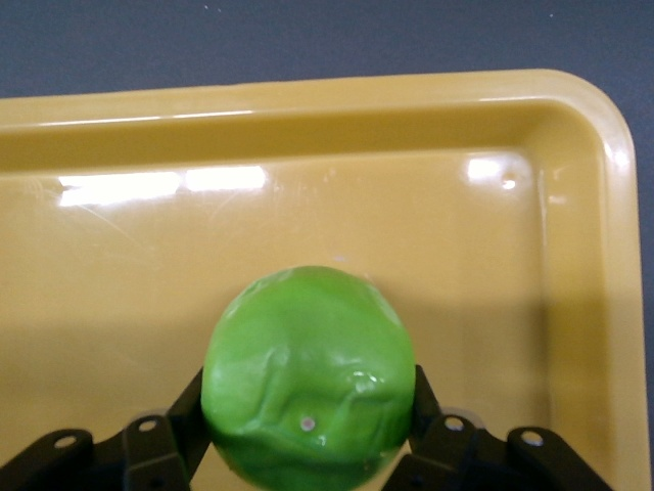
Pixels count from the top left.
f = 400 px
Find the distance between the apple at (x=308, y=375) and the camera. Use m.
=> 0.118 meters or so.
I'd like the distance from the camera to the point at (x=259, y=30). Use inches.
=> Approximately 7.5 inches.
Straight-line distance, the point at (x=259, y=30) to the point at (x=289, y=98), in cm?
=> Around 5.7 centimeters, point to point.
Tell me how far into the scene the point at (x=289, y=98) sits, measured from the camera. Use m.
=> It's 0.159 meters away.
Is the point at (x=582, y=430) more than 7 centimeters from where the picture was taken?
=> Yep.
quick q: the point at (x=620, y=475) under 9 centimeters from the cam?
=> Nope.
